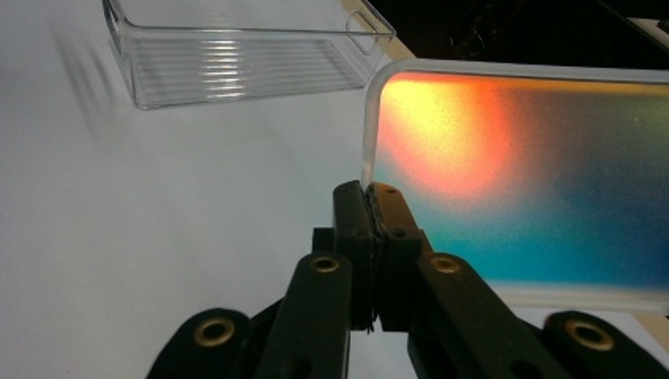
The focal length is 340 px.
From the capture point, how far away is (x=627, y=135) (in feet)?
0.30

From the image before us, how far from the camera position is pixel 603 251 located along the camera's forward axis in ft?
0.32

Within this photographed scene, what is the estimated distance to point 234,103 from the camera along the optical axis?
0.32m

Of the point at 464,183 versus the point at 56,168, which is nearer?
the point at 464,183

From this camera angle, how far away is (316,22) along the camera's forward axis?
0.46m

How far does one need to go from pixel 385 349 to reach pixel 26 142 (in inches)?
10.86

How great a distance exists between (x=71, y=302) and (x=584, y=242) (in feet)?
0.76

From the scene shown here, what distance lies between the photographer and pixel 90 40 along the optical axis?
0.30 m

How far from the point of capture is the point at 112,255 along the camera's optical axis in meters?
0.20

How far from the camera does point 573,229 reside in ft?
0.32

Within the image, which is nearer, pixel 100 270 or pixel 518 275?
pixel 518 275

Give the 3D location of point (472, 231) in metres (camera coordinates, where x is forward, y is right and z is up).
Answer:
(0.099, 0.040, -0.012)

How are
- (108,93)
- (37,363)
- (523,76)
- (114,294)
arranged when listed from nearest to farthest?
(523,76) < (37,363) < (114,294) < (108,93)

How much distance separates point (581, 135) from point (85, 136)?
0.29m

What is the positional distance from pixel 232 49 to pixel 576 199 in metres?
0.35

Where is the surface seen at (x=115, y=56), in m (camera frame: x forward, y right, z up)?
(0.298, -0.191, 0.116)

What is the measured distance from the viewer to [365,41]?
397mm

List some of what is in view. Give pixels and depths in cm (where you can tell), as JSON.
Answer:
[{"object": "case", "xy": [537, 182], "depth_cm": 9.3}, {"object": "clear tray", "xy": [235, 54]}]
